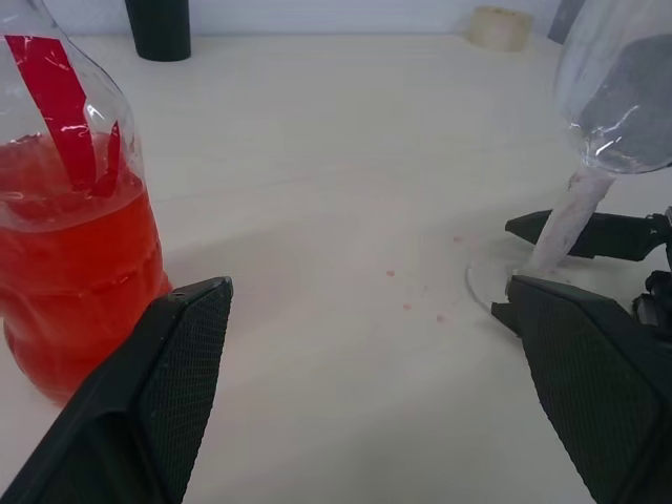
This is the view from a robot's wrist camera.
- So how far away from us is the spot at pixel 374,272 in this picture?
[a] 0.239 meters [b] 0.481 meters
- [a]
- the depth at the spot at pixel 563,427?
[a] 0.141 meters [b] 0.044 meters [c] 0.025 meters [d] 0.079 meters
- [d]
- Is the spot at pixel 651,372 more distant from the camera than 0.09 meters?
[a] No [b] Yes
- [a]
- How much distance lies between the spot at pixel 629,319 and the spot at pixel 563,427, point to point?
- 0.024 meters.
- Measure the spot at pixel 414,317 to the spot at pixel 651,372, straight line.
[a] 0.085 meters [b] 0.157 meters
- [b]
- how far away is the spot at pixel 635,139 from the camera in this shot
[a] 0.154 meters [b] 0.084 meters
- [a]
- Is the distance from the camera to the spot at pixel 414,317 greater than the distance to the spot at pixel 629,319?
[a] No [b] Yes
- [b]
